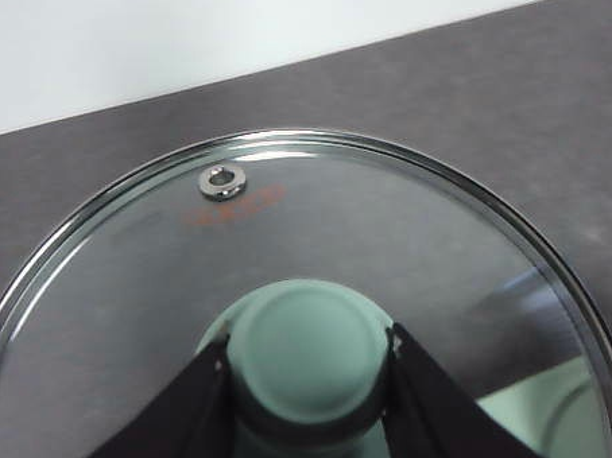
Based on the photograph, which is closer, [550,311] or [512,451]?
[512,451]

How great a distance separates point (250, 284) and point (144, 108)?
17.57 inches

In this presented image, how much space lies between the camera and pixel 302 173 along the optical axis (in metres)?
0.18

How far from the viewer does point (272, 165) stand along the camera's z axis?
0.18 m

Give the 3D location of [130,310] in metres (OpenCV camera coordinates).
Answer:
(-0.047, 0.022, 0.165)

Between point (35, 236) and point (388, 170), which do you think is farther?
point (35, 236)

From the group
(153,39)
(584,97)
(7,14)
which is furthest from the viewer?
(584,97)

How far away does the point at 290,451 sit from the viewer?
110 mm

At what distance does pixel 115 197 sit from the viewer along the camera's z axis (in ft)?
0.55

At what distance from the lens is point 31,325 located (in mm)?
157

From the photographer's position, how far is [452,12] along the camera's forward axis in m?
0.66

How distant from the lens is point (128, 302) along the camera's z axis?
16.5cm

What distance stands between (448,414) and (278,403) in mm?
31

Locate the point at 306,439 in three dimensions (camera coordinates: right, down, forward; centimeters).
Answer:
(0.0, 3.6, 10.5)

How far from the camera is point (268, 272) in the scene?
173 mm

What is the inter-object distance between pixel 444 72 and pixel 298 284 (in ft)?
1.81

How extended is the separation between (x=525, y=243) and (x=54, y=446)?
132 millimetres

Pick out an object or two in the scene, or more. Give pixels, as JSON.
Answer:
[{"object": "lid", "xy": [274, 284]}]
